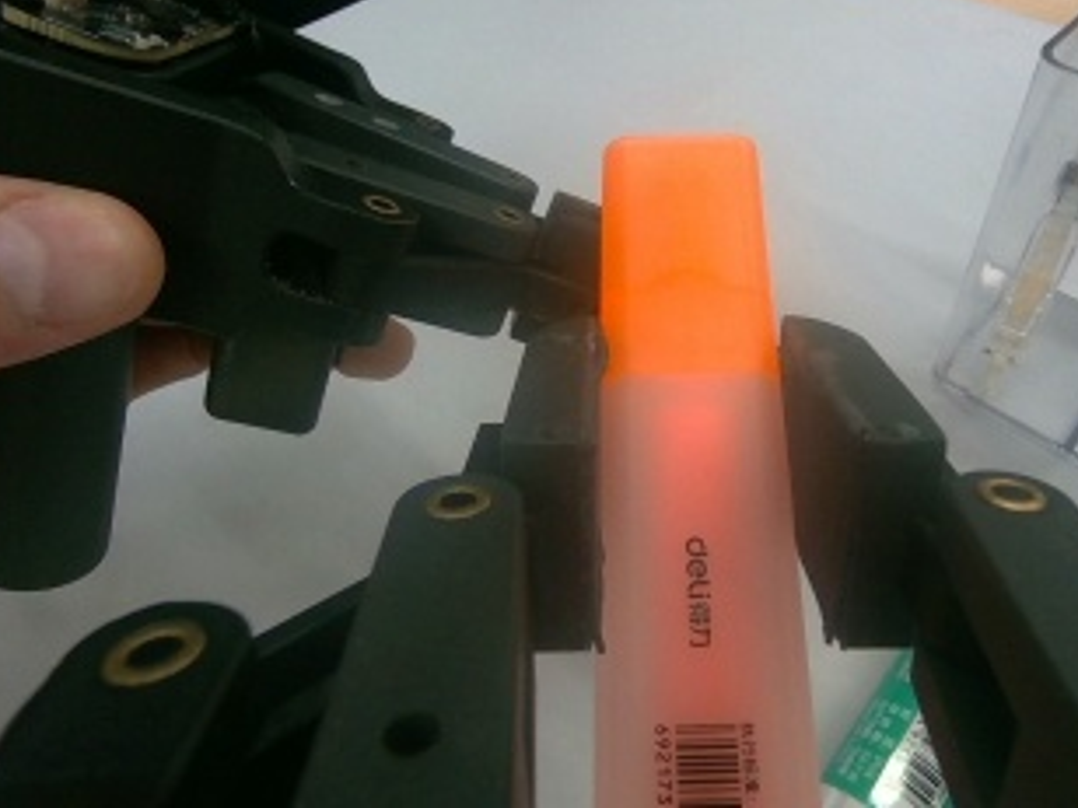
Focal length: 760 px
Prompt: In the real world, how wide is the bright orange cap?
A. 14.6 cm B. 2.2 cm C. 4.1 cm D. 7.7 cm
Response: B.

